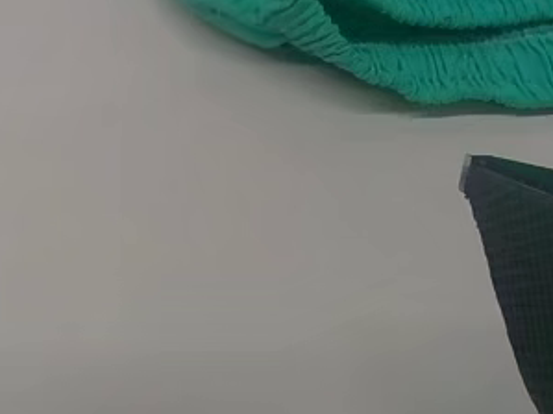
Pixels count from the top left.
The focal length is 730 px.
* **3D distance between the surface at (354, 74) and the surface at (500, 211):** 10.5 cm
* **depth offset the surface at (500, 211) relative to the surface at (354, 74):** -9.8 cm
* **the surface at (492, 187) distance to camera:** 9.9 cm
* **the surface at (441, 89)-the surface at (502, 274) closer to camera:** the surface at (502, 274)
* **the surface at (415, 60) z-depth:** 20.5 cm
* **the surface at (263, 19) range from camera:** 19.9 cm
